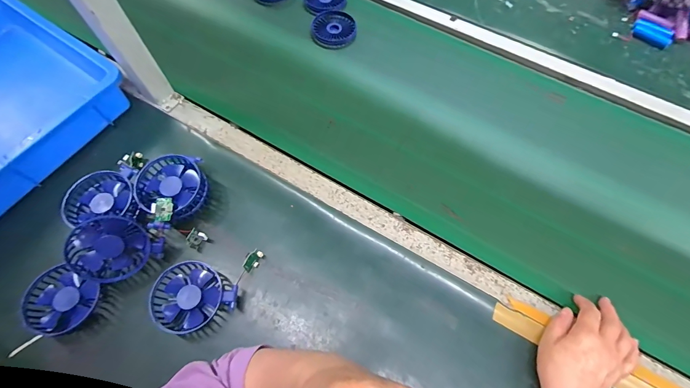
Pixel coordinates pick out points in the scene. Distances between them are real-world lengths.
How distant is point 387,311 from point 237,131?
37.8 cm

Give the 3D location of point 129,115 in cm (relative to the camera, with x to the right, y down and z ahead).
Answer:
(-38.4, -14.1, 62.2)

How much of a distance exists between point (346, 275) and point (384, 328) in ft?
0.28

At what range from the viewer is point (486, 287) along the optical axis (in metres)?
0.47

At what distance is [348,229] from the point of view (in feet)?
1.69

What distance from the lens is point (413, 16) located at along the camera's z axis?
0.70m

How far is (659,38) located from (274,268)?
0.83 meters

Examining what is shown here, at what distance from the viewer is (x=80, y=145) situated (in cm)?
58.4

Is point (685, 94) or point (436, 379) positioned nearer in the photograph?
point (436, 379)

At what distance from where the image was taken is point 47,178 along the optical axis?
1.894 ft

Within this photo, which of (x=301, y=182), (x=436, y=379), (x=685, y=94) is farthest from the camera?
(x=685, y=94)

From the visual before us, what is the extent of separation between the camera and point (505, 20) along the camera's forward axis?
0.70m

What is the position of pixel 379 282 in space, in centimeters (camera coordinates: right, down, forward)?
(4.7, 12.1, 48.0)

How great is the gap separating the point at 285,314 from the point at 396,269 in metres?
0.16

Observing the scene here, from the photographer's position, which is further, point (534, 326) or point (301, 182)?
point (301, 182)

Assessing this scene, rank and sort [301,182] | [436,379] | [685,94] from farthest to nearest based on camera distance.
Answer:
[685,94]
[301,182]
[436,379]

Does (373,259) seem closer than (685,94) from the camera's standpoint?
Yes

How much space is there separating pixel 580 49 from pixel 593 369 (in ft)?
1.88

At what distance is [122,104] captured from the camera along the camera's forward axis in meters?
0.60

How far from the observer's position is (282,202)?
53.8 cm

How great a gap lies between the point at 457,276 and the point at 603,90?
18.15 inches

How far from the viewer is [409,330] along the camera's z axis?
45.6 centimetres

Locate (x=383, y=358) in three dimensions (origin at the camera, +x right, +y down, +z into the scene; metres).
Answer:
(0.049, 0.210, 0.446)
